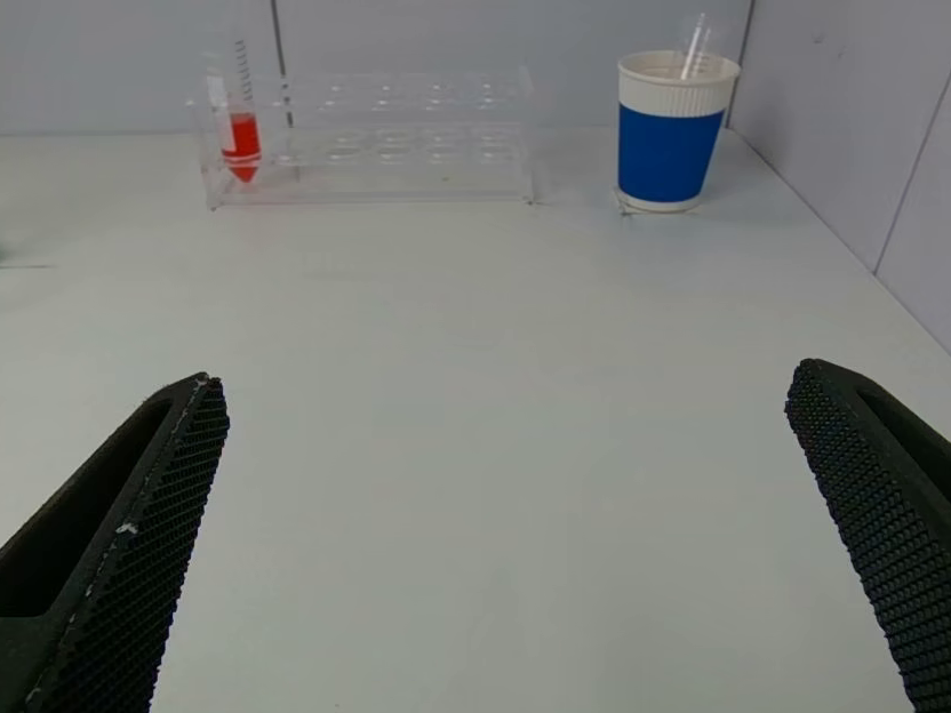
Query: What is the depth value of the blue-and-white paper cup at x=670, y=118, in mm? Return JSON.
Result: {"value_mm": 473}
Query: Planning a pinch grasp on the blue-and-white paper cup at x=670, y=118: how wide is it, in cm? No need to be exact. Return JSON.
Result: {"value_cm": 6}
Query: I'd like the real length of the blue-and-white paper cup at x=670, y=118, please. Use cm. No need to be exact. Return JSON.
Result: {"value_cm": 11}
